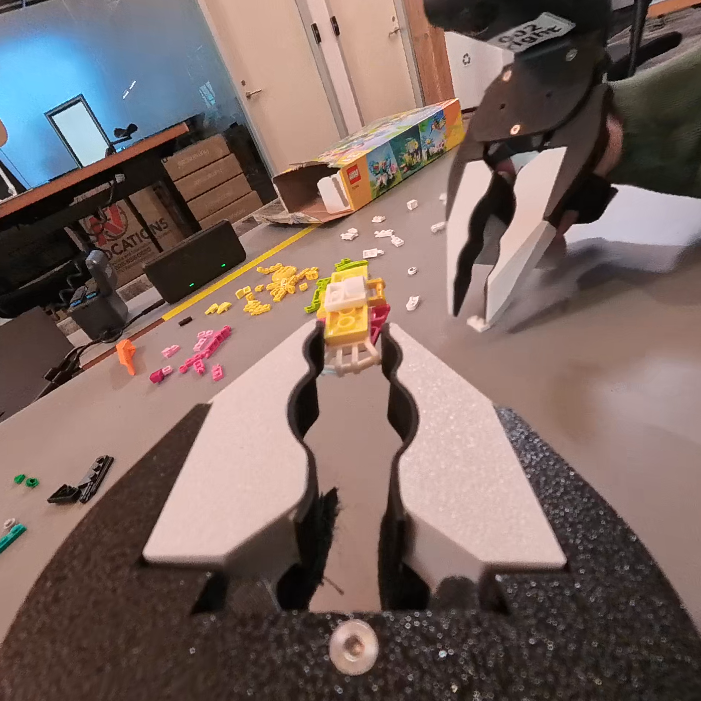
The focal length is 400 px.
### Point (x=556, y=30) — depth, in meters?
0.23 meters.

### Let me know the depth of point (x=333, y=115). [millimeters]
4353 millimeters.

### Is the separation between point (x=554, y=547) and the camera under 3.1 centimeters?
Nope.

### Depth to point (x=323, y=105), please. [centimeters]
427 centimeters.

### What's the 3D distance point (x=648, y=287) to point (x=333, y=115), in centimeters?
478 centimeters.

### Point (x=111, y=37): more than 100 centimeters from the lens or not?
Yep.

